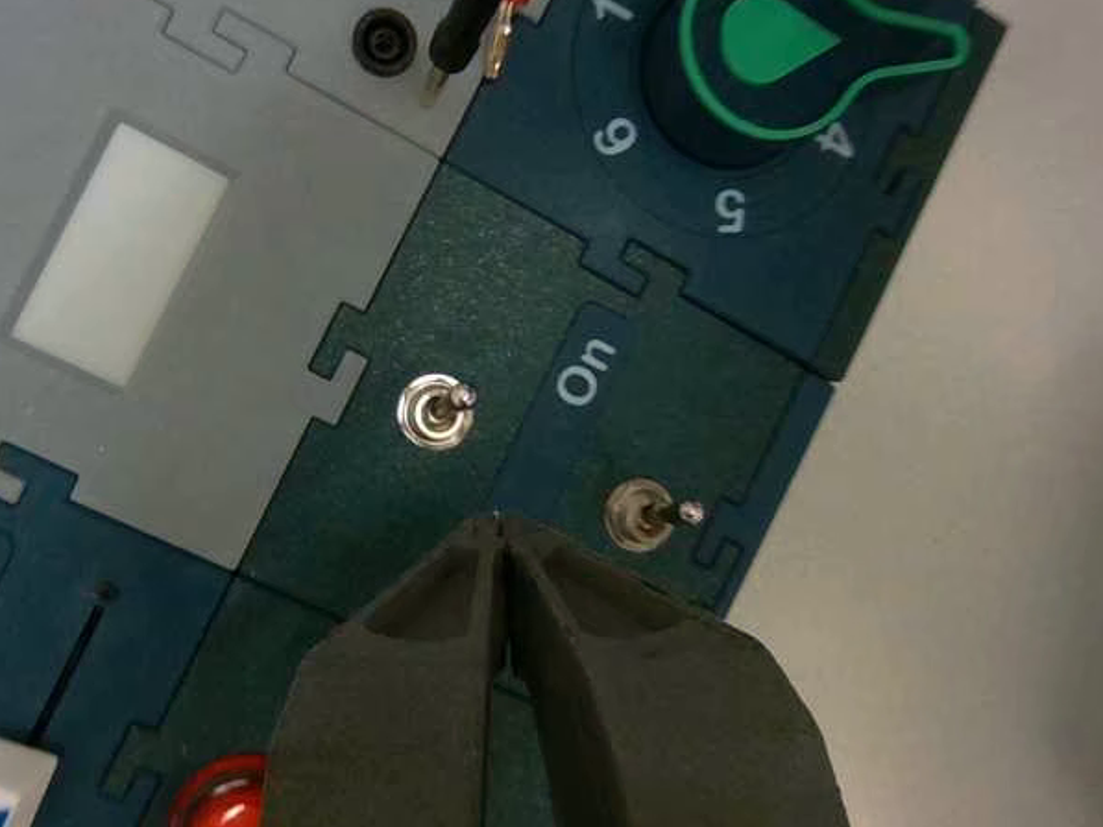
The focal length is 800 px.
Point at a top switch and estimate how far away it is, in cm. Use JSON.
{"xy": [435, 412], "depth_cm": 17.6}
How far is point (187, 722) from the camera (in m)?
0.170
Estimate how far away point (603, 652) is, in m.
0.085
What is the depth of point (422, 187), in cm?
17.3
